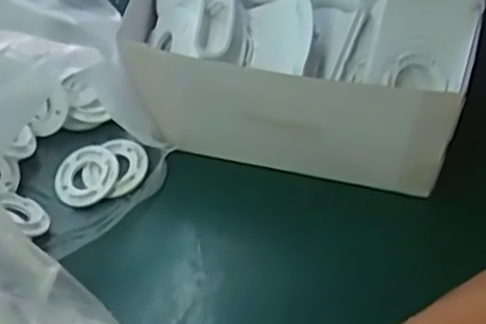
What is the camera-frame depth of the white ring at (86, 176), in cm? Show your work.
Edges: (55, 176), (118, 176)
Physical span across the line of sight ≈ 4.1 cm
Span in pixels = 118 - 55 = 63 px
Focal length ≈ 690 px
Distance = focal length × physical span / span in pixels = 690 × 4.1 / 63 = 44.9 cm
